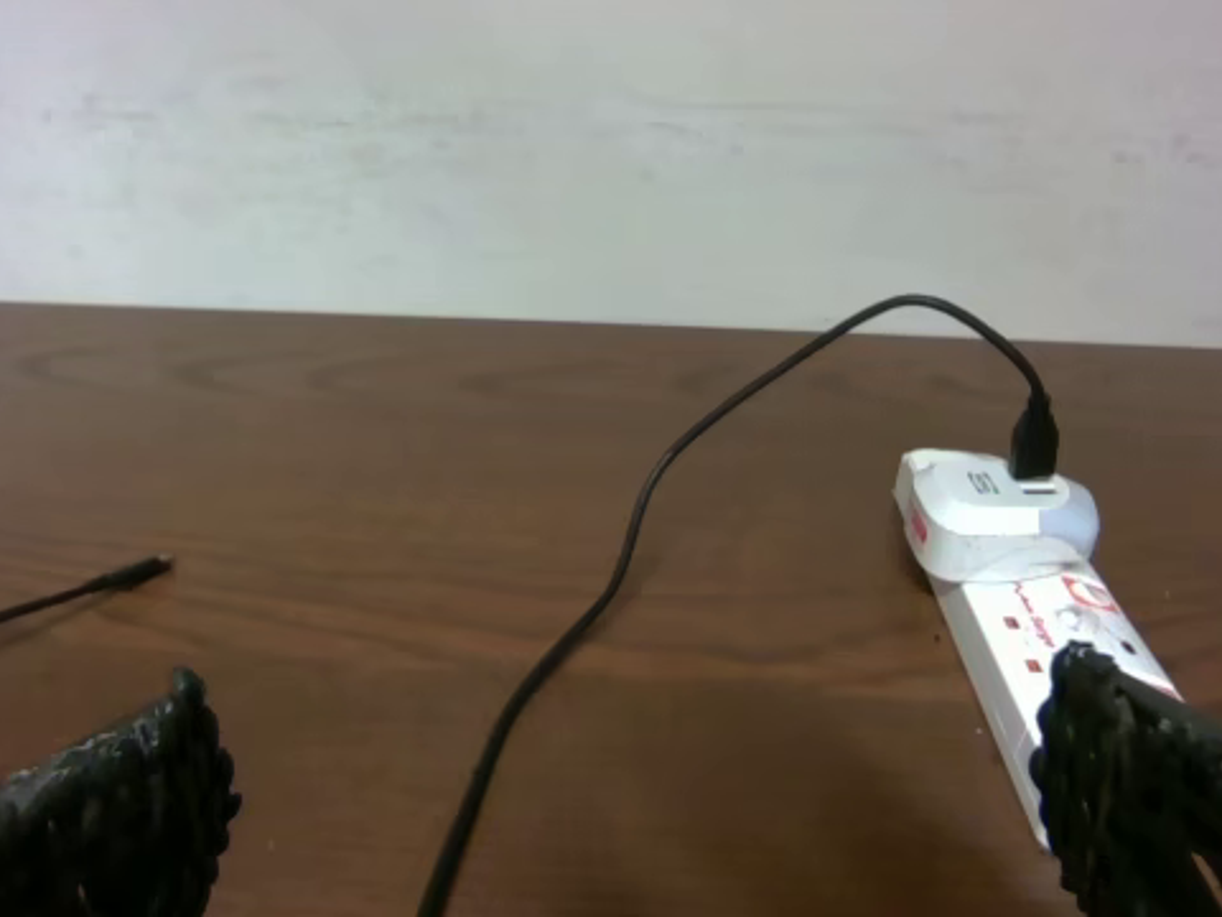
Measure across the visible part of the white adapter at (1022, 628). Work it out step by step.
Actual size ~ 6.5 cm
Edges: (960, 656), (1107, 592)
Size in pixels = sqrt((1107 - 960)**2 + (656 - 592)**2) = 160 px
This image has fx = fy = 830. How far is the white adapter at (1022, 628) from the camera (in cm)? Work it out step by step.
Distance = focal length * actual size / size in pixels = 830 * 6.5 / 160 = 33.7 cm
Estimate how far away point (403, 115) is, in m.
0.556
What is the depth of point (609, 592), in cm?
36.5
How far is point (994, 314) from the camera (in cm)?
60.2
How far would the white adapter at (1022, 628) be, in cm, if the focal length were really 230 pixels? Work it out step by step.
Distance = focal length * actual size / size in pixels = 230 * 6.5 / 160 = 9.3 cm
